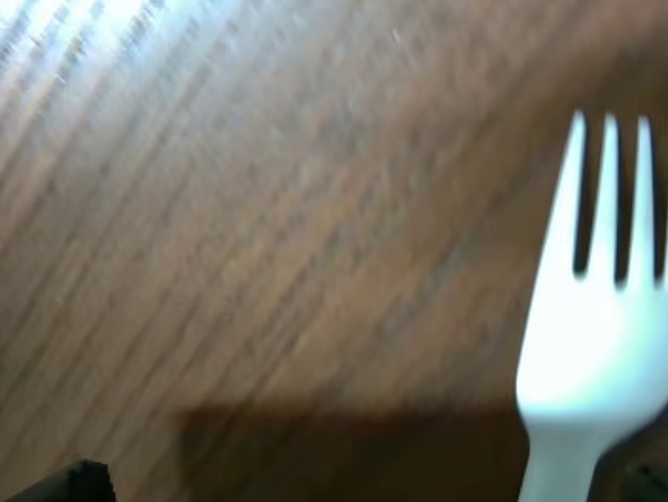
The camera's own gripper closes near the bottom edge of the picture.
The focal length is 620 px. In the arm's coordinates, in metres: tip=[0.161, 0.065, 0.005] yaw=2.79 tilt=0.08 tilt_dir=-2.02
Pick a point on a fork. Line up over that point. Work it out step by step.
Fork: at (606, 332)
Going straight down, the gripper lands at: (351, 419)
Gap right in the picture ≈ 0.040 m
Gap up in the picture ≈ 0.023 m
Picture right, in the arm's axes = (cos(yaw), sin(yaw)) = (cos(2.79), sin(2.79)) = (-0.939, 0.344)
Picture up, in the arm's axes = (-sin(yaw), cos(yaw)) = (-0.344, -0.939)
Move = gap right × picture right + gap up × picture up = 0.040 × (-0.939, 0.344) + 0.023 × (-0.344, -0.939) = (-0.045, -0.008) m
Target = tip + move = (0.161, 0.065) + (-0.045, -0.008) = (0.116, 0.057) m
Length of the move = √((-0.045)² + (-0.008)²) = 0.046 m
Already lined up (within 0.02 m)? 0.046 ≥ 0.02, so no
